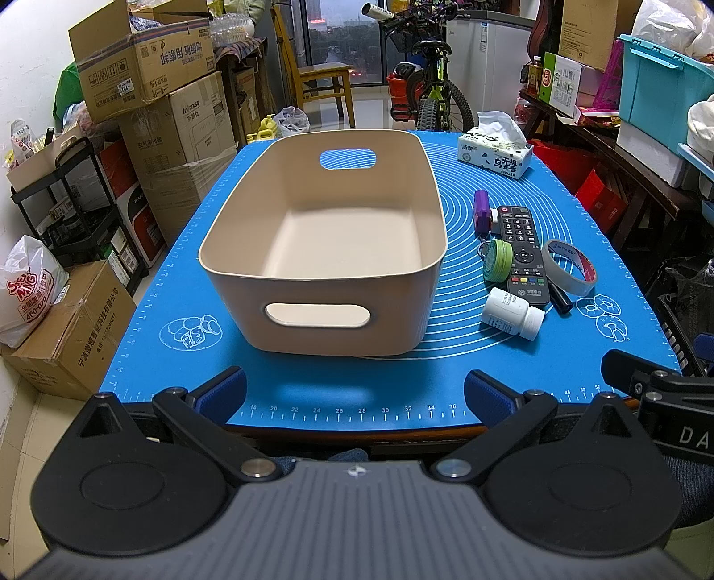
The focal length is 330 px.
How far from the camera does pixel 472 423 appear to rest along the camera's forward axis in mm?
258

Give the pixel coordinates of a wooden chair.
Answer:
(319, 78)

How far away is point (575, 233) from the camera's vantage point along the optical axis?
43.6 centimetres

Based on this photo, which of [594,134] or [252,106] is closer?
[594,134]

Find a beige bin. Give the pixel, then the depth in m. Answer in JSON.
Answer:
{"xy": [326, 232], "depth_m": 0.455}

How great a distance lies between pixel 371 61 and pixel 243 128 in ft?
6.604

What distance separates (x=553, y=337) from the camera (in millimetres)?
312

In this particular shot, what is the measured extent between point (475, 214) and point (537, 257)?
11.1cm

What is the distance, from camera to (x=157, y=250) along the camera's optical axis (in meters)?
1.187

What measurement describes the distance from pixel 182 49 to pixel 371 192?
921mm

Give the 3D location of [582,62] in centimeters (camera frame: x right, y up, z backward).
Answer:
(78.9, 81.5, -77.0)

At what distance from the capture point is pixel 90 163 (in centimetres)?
77.1

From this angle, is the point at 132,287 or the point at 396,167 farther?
the point at 132,287

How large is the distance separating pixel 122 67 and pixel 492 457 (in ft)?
3.611

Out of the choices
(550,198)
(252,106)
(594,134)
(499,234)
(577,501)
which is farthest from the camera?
(252,106)

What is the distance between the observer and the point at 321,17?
232.0 centimetres

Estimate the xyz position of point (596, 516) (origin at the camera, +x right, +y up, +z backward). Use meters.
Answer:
(0.041, -0.039, -0.037)

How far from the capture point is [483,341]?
317 mm

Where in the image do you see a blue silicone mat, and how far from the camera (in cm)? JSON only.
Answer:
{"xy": [402, 379], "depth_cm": 29.4}

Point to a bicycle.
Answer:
[431, 96]

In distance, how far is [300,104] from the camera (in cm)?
188.9
